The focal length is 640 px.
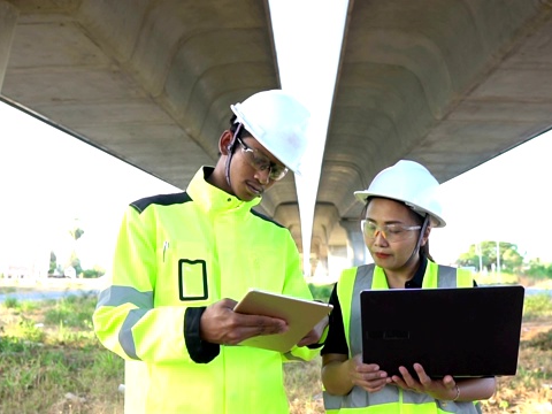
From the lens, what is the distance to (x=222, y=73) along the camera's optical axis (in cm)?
1427

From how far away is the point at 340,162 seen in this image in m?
26.5

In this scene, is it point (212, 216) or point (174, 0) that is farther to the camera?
point (174, 0)

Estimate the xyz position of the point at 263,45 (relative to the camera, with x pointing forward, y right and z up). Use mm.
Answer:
(12570, -234, 3181)

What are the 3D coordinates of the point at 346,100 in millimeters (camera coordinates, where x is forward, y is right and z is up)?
(16985, 1896, 2850)

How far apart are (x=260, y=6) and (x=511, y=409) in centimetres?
751

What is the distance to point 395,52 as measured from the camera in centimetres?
1307

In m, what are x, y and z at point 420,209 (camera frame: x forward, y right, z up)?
(2.68, 0.61, -0.01)

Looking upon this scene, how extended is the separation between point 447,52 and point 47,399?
889 cm

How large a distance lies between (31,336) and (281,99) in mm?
9922

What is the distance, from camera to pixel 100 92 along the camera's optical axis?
1295 cm

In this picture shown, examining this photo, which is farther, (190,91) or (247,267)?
(190,91)

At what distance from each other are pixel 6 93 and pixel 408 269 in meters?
12.7

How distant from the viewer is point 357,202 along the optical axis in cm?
3400

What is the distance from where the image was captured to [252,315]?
1857 millimetres

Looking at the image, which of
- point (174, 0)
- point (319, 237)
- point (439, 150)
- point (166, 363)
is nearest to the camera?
point (166, 363)

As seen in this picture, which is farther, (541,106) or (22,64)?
(541,106)

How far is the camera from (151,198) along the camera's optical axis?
7.67ft

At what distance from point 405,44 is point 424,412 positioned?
11105 mm

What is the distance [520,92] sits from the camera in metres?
12.5

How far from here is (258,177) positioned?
243cm

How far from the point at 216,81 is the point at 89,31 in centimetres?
555

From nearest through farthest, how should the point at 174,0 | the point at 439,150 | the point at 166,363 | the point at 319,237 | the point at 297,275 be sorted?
the point at 166,363 < the point at 297,275 < the point at 174,0 < the point at 439,150 < the point at 319,237
